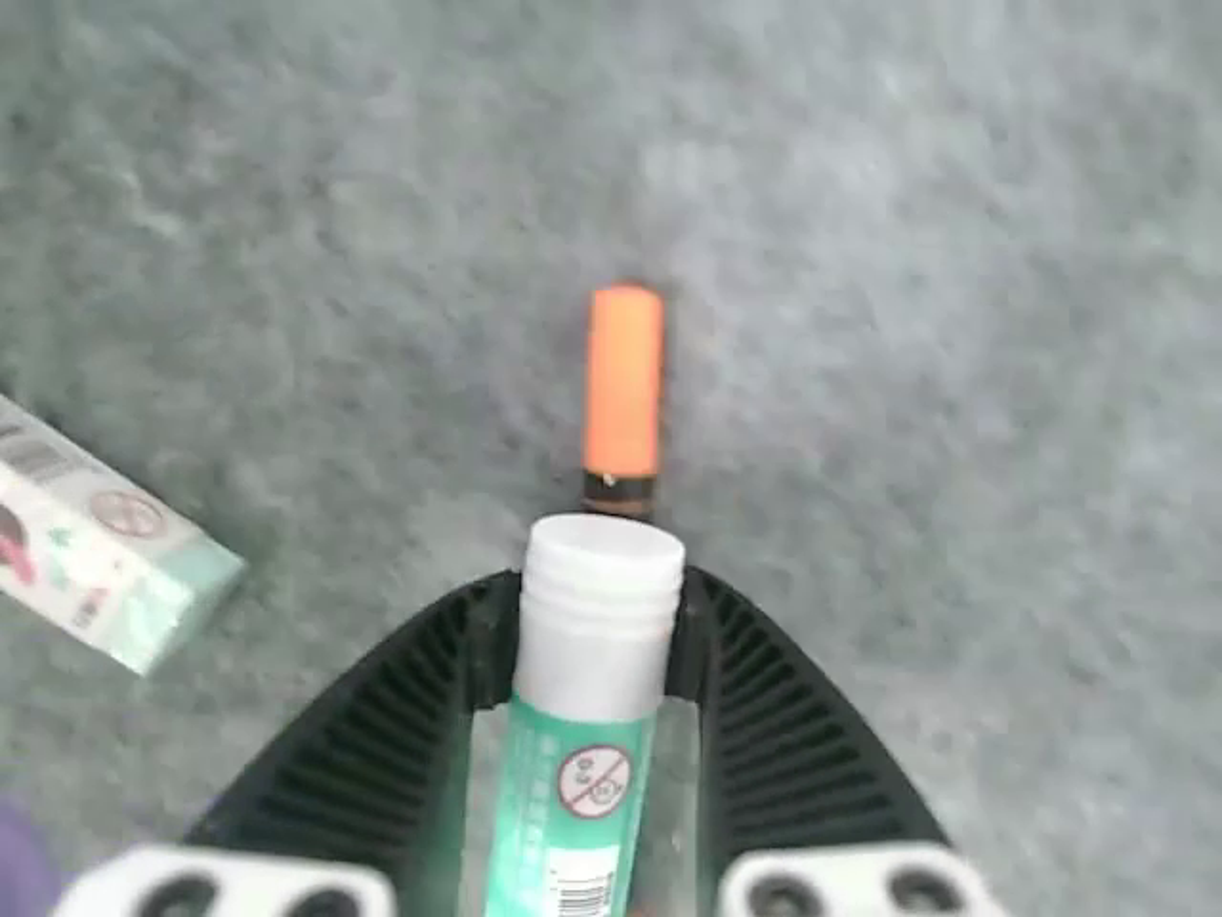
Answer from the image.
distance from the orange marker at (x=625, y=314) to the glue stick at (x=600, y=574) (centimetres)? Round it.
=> 4 cm.
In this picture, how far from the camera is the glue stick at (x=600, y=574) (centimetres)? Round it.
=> 11 cm.
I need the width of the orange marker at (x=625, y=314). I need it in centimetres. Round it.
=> 1 cm.
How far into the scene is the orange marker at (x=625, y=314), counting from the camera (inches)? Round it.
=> 5 in.
